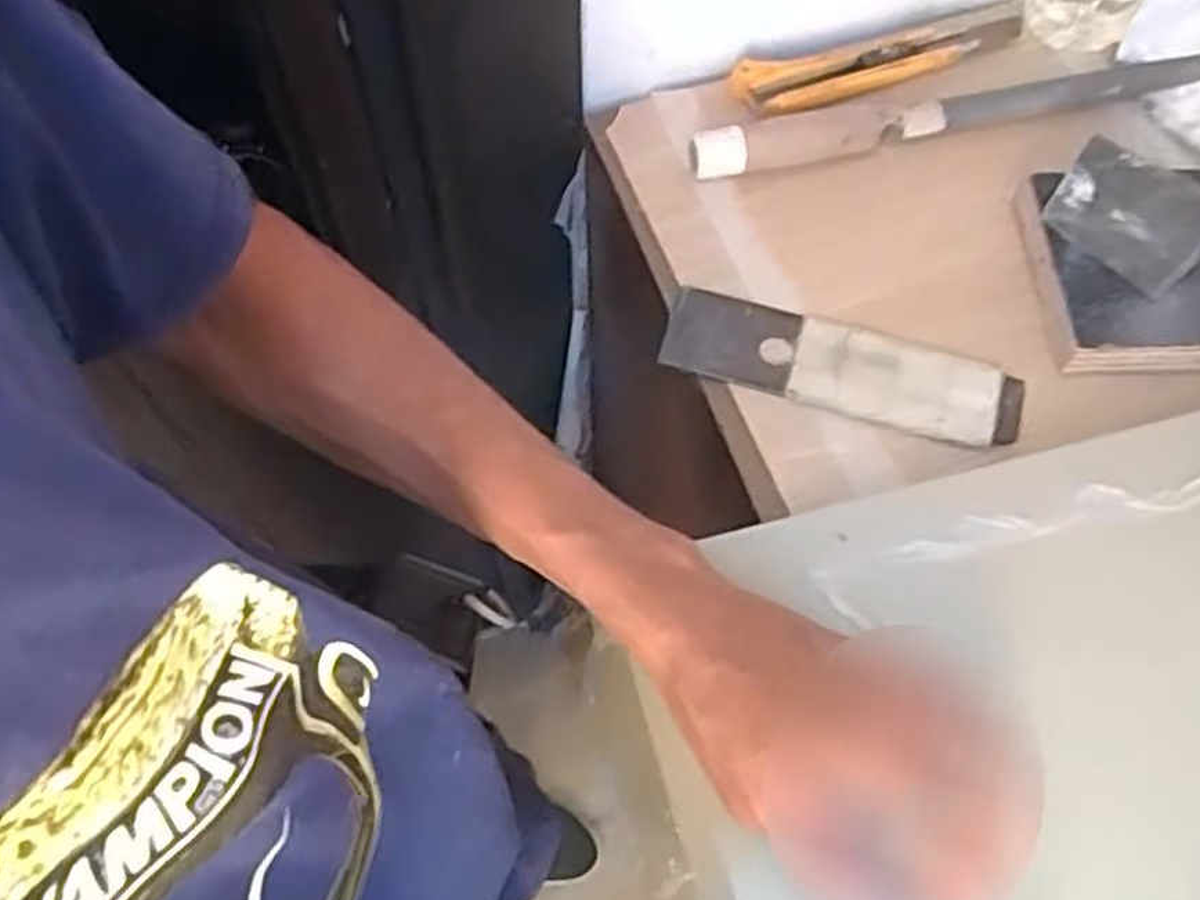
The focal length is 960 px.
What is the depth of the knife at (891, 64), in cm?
60.2
